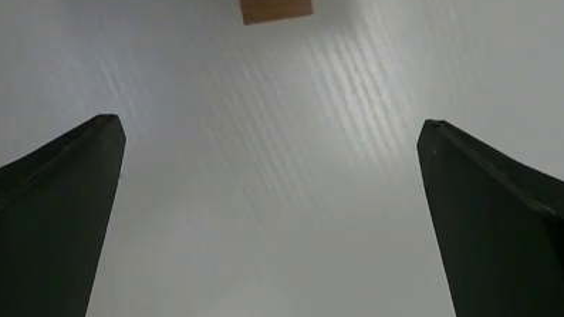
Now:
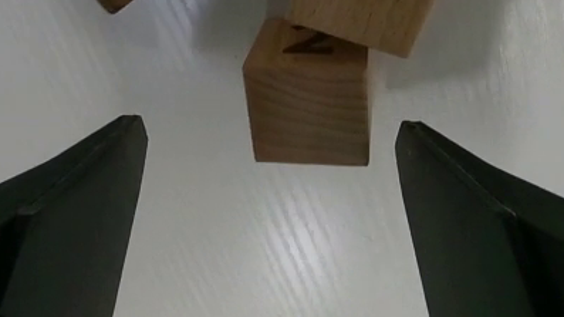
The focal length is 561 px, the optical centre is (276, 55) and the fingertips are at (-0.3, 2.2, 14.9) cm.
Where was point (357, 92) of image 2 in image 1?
out of view
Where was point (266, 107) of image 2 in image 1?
out of view
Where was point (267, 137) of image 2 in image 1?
[250, 3]
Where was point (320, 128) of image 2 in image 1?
out of view
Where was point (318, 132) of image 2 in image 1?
out of view
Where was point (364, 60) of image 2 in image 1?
out of view
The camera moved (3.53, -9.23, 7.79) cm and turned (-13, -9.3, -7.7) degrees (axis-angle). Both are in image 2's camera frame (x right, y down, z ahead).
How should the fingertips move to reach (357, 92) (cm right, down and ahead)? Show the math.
Same point in image 1: out of view, so can't triangulate
Depth by eye ~ 13.1 cm
Right of the camera = (x - centre x) * depth / focal length = (357 - 276) * 13.1 / 561 = 1.9 cm
Down from the camera = (y - centre y) * depth / focal length = (92 - 55) * 13.1 / 561 = 0.9 cm
Offset = (right, down, depth) - fingertips = (1.9, 0.9, 13.1) - (-0.3, 2.2, 14.9) = (2.2, -1.3, -1.8) cm
If I closed now, would that point be between the fingertips? no
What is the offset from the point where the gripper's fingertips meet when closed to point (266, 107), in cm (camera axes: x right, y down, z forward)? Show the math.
Same point in image 1: out of view, so can't triangulate
Depth by eye ~ 13.8 cm
Right of the camera = (x - centre x) * depth / focal length = (266 - 276) * 13.8 / 561 = -0.2 cm
Down from the camera = (y - centre y) * depth / focal length = (107 - 55) * 13.8 / 561 = 1.3 cm
Offset = (right, down, depth) - fingertips = (-0.2, 1.3, 13.8) - (-0.3, 2.2, 14.9) = (0.1, -0.9, -1.1) cm
If I closed now, would that point be between the fingertips? maybe
